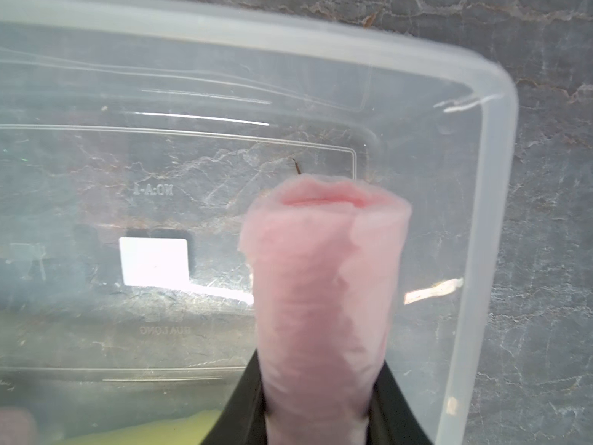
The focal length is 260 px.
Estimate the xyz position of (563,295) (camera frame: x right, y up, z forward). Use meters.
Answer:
(0.207, -0.053, 0.183)

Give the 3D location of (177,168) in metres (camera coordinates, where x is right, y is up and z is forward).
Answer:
(-0.072, 0.031, 0.161)

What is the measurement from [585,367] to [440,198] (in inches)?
7.72

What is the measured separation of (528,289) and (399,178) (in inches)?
5.21

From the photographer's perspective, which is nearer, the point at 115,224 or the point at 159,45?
the point at 159,45

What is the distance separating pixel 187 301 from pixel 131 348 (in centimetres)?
5.2

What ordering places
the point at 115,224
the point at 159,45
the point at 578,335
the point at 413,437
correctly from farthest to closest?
the point at 578,335 → the point at 115,224 → the point at 159,45 → the point at 413,437

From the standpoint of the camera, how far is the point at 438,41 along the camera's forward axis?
0.14 metres

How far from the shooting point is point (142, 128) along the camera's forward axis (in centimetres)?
15.6

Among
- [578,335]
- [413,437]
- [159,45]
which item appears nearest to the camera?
[413,437]

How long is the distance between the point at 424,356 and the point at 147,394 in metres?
0.21

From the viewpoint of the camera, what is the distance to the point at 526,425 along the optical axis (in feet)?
0.69

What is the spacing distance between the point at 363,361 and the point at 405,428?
17 mm

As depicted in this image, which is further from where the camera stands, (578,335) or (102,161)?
(578,335)

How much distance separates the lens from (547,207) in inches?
6.59

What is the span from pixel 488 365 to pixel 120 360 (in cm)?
27.9

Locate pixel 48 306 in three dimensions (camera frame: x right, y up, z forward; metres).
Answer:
(-0.162, -0.052, 0.182)

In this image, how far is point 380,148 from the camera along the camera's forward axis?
0.516 feet

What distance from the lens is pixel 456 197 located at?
0.17m

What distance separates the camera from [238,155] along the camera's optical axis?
6.27 inches

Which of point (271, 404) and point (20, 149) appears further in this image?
point (20, 149)

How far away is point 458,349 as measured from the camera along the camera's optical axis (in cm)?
19.3

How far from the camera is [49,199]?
0.17m
